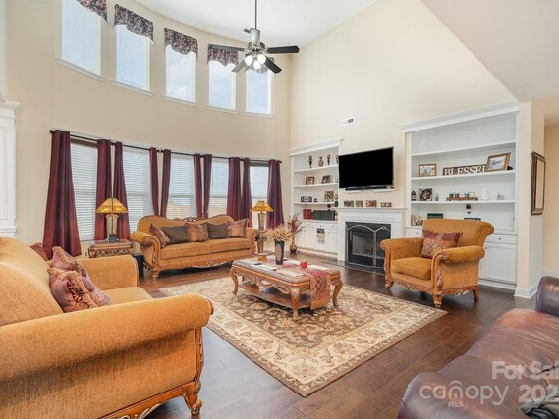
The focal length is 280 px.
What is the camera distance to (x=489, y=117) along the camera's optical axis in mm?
4288

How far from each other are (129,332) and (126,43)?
19.5 feet

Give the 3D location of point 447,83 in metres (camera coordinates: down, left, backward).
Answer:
(-2.09, -2.79, -4.68)

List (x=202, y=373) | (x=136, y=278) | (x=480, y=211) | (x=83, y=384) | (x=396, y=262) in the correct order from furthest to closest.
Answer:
(x=480, y=211), (x=396, y=262), (x=136, y=278), (x=202, y=373), (x=83, y=384)

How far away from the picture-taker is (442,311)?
127 inches

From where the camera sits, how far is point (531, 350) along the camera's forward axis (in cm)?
150

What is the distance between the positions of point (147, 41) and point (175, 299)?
6.00 metres

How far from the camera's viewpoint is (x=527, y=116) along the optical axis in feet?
12.7

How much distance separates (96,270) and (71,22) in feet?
14.9

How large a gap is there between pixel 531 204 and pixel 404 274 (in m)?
2.06

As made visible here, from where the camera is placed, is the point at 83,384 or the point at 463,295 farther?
the point at 463,295

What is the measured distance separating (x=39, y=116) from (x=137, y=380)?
4563 millimetres

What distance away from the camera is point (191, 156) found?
6219 millimetres

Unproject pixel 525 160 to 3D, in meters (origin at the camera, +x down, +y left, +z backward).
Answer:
(-0.68, -3.39, -3.90)

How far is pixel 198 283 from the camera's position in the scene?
438cm

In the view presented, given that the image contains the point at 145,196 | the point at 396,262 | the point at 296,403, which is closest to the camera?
the point at 296,403

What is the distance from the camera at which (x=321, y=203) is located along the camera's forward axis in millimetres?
6877

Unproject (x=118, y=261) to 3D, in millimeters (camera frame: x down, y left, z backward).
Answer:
(495, 1530, -2669)

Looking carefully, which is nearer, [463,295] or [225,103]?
[463,295]

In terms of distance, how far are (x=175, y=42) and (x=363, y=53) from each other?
3.94m

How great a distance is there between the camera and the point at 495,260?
4174mm

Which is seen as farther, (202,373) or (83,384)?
(202,373)

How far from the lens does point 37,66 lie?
13.6 feet
